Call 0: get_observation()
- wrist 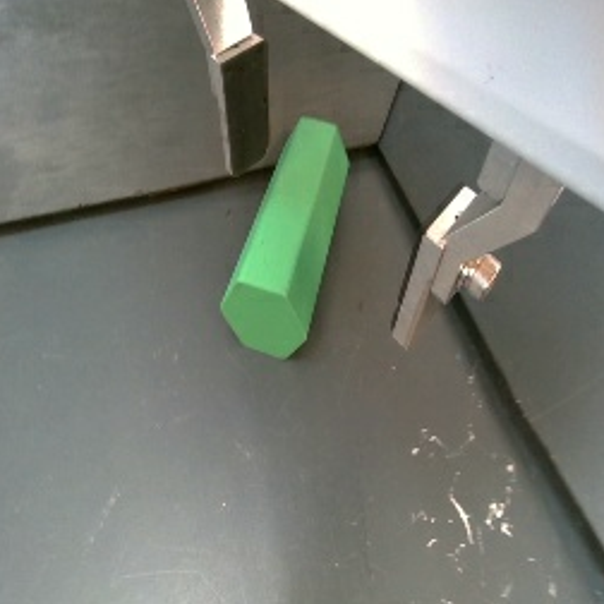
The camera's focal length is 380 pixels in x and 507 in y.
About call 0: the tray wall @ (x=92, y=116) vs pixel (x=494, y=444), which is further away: The tray wall @ (x=92, y=116).
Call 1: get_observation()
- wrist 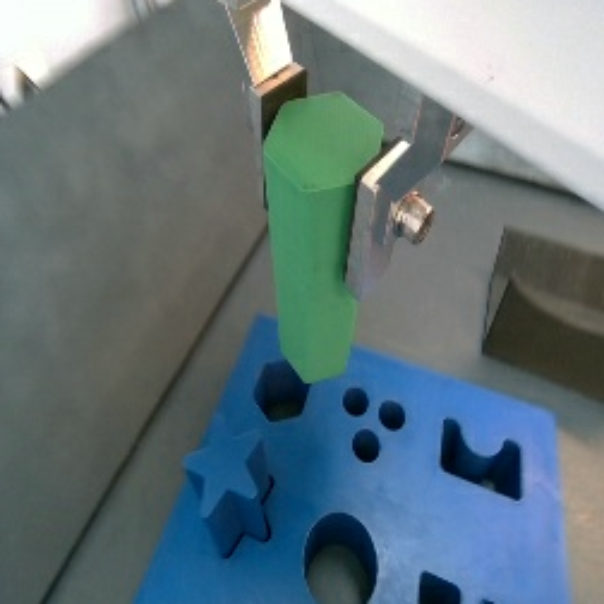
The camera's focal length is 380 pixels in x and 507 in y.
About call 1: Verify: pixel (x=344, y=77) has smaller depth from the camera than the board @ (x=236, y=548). Nope.
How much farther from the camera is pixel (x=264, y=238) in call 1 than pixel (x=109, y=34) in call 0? 23.8 centimeters.
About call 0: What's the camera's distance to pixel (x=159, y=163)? 22.1 centimeters.
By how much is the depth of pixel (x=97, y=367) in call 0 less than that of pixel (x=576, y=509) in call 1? 10.5 centimeters.
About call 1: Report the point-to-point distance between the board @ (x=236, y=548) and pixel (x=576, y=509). 24.9 centimeters.
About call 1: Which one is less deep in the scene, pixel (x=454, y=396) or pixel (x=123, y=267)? Pixel (x=454, y=396).
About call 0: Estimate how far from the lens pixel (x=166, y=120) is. 21.9 centimeters.
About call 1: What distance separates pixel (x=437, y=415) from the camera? 26.5 centimeters.
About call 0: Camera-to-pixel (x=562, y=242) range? 16.8 centimeters.
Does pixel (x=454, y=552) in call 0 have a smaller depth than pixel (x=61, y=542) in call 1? Yep.
